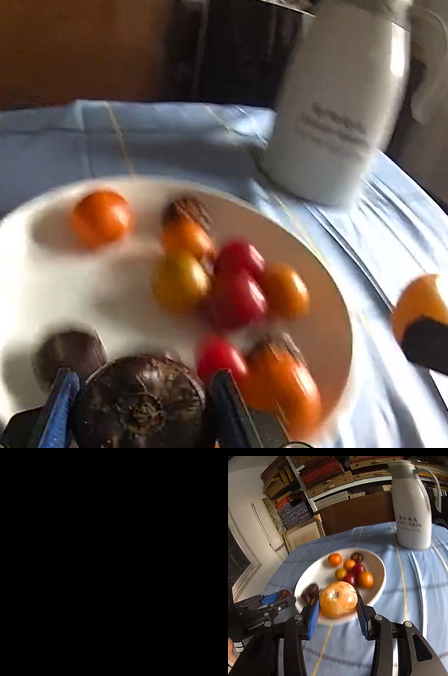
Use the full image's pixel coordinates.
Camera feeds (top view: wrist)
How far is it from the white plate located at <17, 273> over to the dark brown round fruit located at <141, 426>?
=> Around 7.1in, point to point.
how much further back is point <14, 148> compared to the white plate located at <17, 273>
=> It's 6.2in farther away.
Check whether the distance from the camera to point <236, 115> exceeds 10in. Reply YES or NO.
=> YES
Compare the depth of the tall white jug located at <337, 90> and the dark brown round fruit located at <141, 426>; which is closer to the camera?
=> That's the dark brown round fruit.
